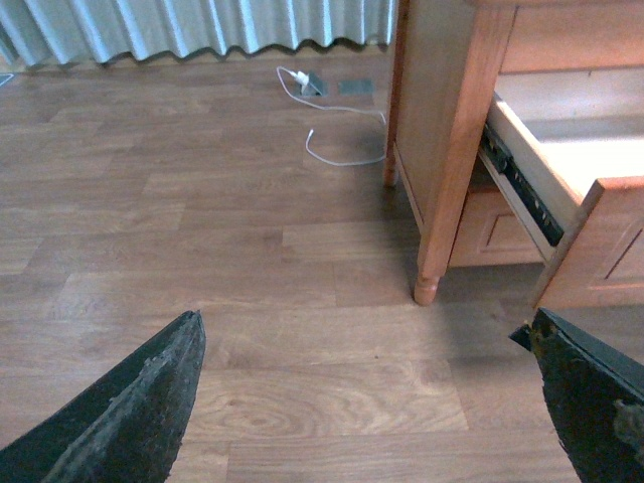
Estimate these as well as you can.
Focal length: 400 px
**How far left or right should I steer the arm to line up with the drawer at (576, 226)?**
Right: 18.7cm.

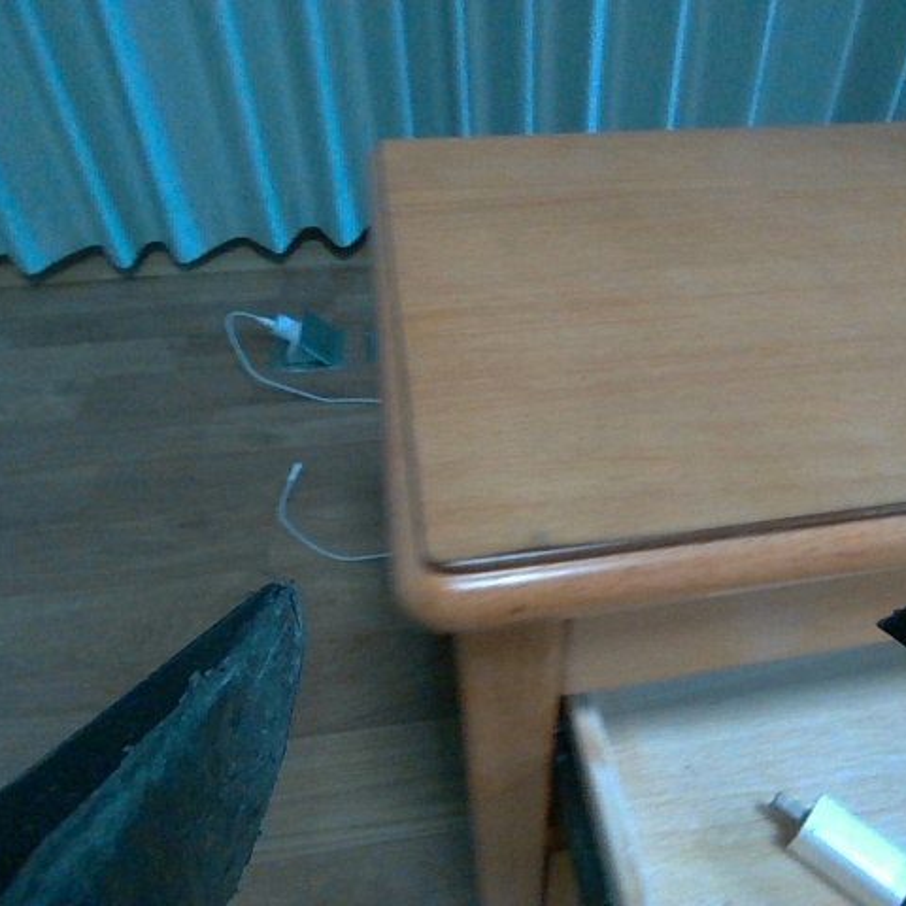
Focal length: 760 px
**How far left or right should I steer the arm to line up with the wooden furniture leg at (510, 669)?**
Left: 1.5cm.

